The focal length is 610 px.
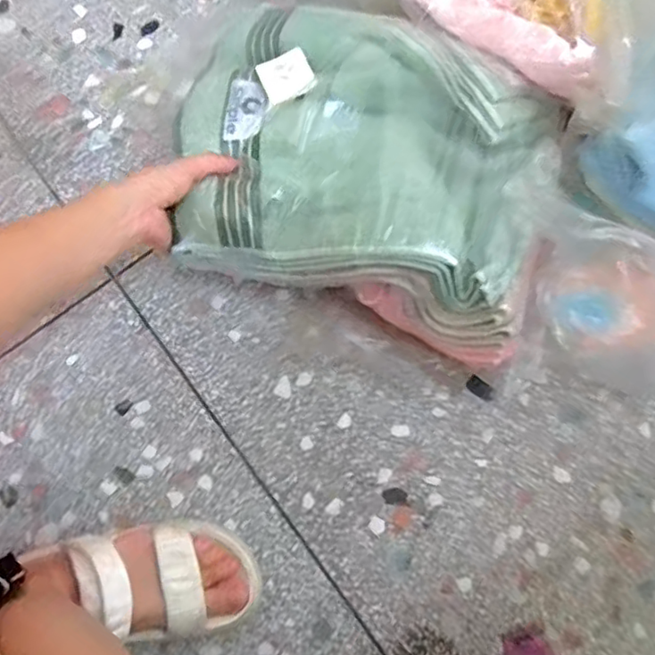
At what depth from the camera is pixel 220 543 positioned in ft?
1.861

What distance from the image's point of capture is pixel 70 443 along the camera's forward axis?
2.080 feet

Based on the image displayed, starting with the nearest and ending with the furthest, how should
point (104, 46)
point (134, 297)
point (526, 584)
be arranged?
point (526, 584) < point (134, 297) < point (104, 46)

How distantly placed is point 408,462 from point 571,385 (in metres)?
0.192

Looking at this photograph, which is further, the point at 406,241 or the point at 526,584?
the point at 526,584

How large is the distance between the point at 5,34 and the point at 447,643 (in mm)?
878

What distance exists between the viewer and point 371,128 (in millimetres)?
569

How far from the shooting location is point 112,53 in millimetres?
757

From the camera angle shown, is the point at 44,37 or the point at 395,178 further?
the point at 44,37

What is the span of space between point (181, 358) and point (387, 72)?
14.10 inches

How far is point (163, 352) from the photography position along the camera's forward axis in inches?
25.83

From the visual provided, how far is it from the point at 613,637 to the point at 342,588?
26.4cm

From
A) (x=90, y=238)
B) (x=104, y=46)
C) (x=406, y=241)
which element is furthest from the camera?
(x=104, y=46)

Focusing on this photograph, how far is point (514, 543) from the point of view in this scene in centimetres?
60.7

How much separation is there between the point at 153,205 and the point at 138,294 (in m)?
0.166

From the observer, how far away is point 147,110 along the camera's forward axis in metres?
0.726

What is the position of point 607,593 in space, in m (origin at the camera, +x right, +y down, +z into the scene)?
(0.273, 0.261, 0.594)

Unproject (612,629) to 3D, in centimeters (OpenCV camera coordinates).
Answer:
(27.4, 29.1, 58.5)

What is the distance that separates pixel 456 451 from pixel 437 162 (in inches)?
11.37

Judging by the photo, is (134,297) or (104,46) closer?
(134,297)

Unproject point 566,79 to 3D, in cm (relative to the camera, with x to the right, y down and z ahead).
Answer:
(21.0, -21.7, 53.9)

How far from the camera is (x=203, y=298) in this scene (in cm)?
67.2

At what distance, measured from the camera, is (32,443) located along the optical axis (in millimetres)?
635
